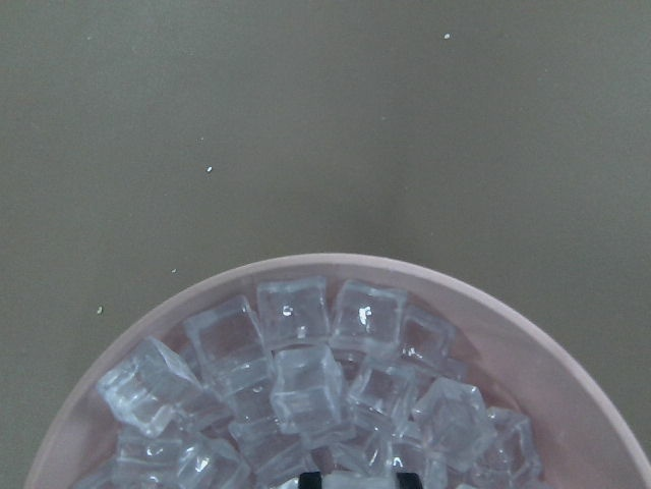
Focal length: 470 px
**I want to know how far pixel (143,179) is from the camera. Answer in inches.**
About 11.0 in

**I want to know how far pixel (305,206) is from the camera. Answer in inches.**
About 10.4 in

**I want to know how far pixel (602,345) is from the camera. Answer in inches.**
About 9.2 in

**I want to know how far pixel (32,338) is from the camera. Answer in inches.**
About 10.5 in

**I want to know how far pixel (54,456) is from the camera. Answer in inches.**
About 6.4 in

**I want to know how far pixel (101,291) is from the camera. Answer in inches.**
About 10.6 in

